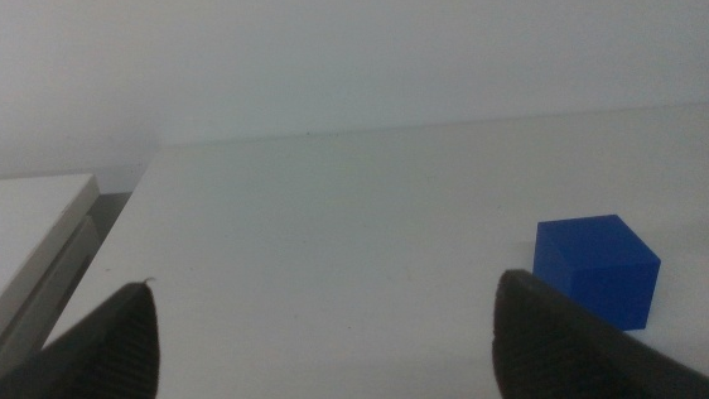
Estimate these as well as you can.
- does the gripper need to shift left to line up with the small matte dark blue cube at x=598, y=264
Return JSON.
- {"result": false}
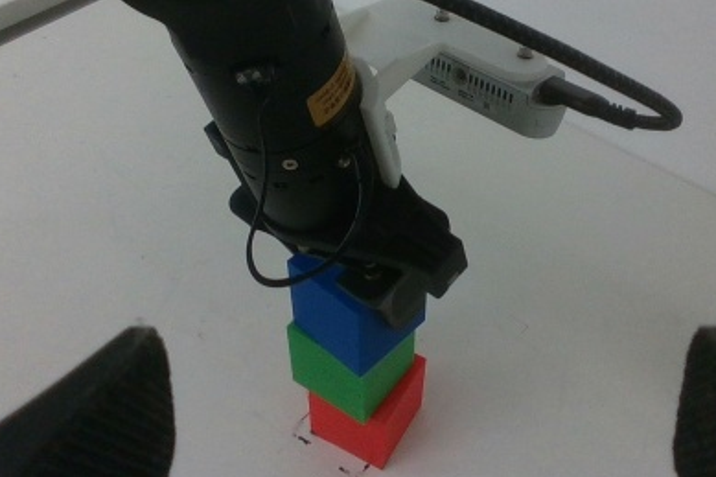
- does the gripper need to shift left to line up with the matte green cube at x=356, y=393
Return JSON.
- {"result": true}
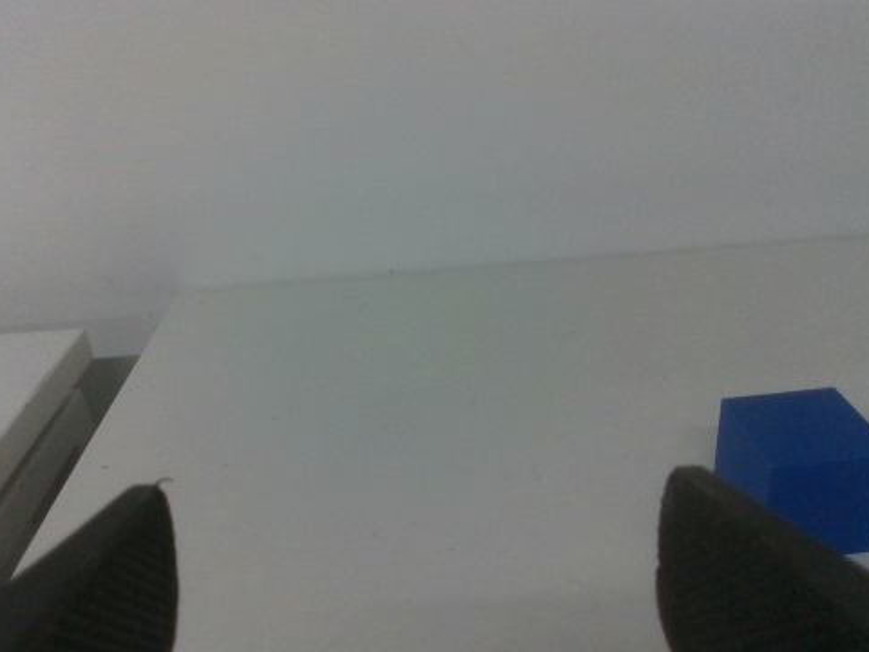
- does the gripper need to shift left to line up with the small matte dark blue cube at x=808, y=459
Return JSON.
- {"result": false}
